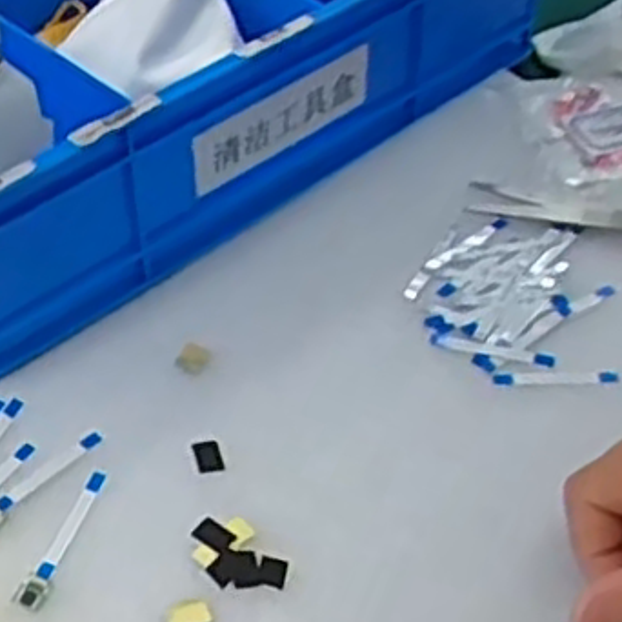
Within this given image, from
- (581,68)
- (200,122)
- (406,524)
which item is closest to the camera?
(406,524)

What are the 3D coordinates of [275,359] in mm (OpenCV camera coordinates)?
(-14, 20, 467)

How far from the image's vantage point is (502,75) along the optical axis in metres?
0.584

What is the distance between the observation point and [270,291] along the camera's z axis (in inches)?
19.40

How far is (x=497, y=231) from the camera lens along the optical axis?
510 millimetres

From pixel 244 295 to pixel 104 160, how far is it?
0.086m

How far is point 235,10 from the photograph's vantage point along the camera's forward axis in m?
0.554

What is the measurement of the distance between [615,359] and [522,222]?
7.7 centimetres

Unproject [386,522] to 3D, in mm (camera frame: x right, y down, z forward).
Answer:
(28, 77, 419)

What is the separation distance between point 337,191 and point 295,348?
0.084 m

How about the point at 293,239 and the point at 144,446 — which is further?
the point at 293,239

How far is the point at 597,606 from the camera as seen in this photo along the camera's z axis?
37.7 cm

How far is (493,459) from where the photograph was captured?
44.2 centimetres

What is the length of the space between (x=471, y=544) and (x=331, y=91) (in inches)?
8.33

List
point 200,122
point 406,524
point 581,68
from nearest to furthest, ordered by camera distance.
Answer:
point 406,524
point 200,122
point 581,68

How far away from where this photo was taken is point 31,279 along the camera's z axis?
1.455 feet

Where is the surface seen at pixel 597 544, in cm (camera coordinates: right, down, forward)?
(9.7, 7.9, 39.2)

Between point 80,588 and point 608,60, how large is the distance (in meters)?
0.366

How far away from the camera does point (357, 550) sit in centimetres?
41.1

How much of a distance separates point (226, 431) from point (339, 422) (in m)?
0.045

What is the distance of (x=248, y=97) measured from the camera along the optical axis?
1.569 feet
